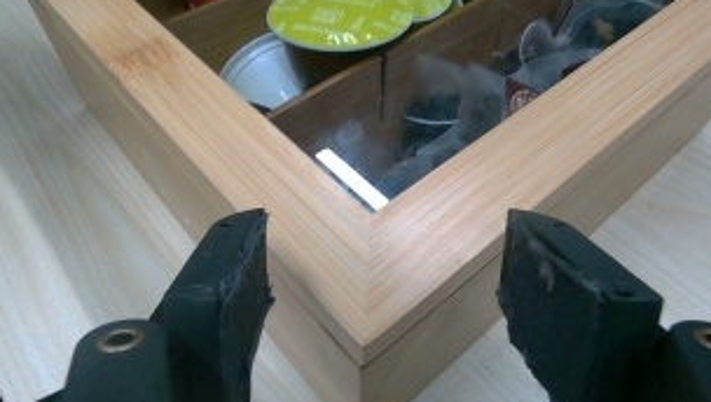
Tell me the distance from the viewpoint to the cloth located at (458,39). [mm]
not found
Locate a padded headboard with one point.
not in this picture
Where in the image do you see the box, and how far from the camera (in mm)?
(195,108), 143 millimeters
